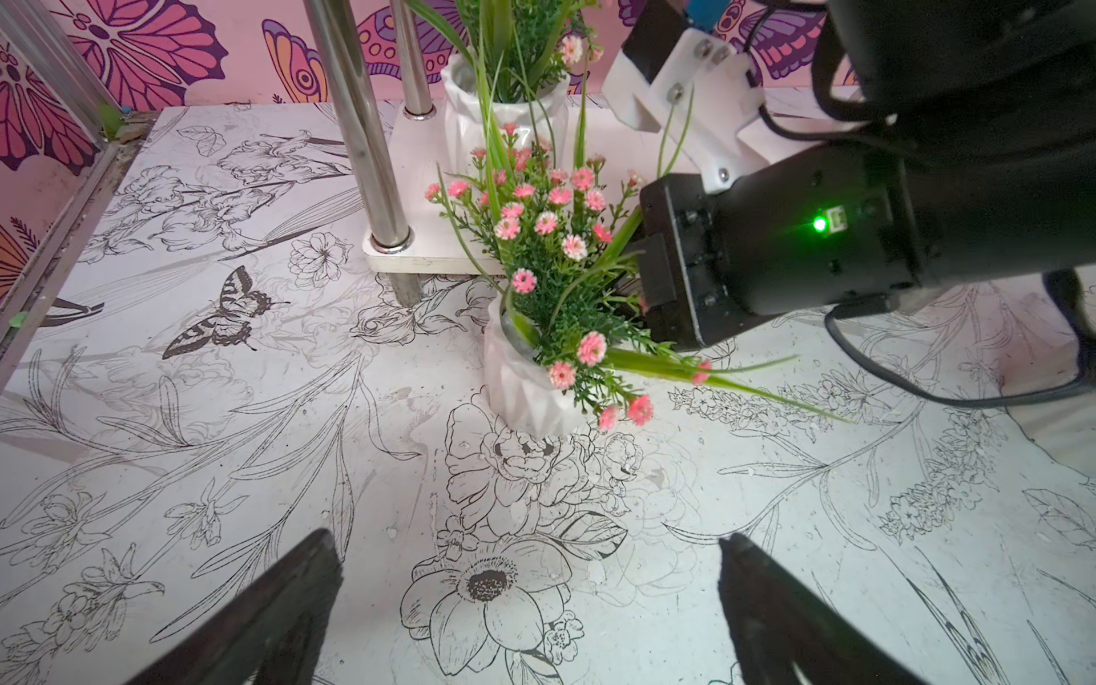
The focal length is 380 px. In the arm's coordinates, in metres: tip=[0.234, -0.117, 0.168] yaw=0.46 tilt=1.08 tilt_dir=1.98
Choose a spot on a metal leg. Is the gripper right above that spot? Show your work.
Metal leg: at (355, 127)
Where the gripper would land: (508, 593)
Offset right in the image ≈ -0.091 m
Offset up in the image ≈ 0.192 m
Image right, in the arm's axes = (cos(yaw), sin(yaw)) = (cos(0.46), sin(0.46)) = (0.896, 0.444)
Image up, in the arm's axes = (-sin(yaw), cos(yaw)) = (-0.444, 0.896)
Move = offset right * image right + offset up * image up = -0.091 * (0.896, 0.444) + 0.192 * (-0.444, 0.896) = (-0.167, 0.132) m
Goal = tip + move = (0.234, -0.117) + (-0.167, 0.132) = (0.067, 0.015) m
Length of the move = sqrt((-0.167)^2 + 0.132^2) = 0.213 m
Lined up (within 0.02 m)? 0.213 >= 0.02, so no
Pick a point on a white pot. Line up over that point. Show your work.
White pot: at (542, 412)
Where the gripper would land: (508, 593)
Offset right in the image ≈ 0.017 m
Offset up in the image ≈ 0.085 m
Image right, in the arm's axes = (cos(yaw), sin(yaw)) = (cos(0.46), sin(0.46)) = (0.896, 0.444)
Image up, in the arm's axes = (-sin(yaw), cos(yaw)) = (-0.444, 0.896)
Move = offset right * image right + offset up * image up = 0.017 * (0.896, 0.444) + 0.085 * (-0.444, 0.896) = (-0.023, 0.084) m
Goal = tip + move = (0.234, -0.117) + (-0.023, 0.084) = (0.211, -0.033) m
Length of the move = sqrt((-0.023)^2 + 0.084^2) = 0.087 m
Already lined up (within 0.02 m)? 0.087 >= 0.02, so no
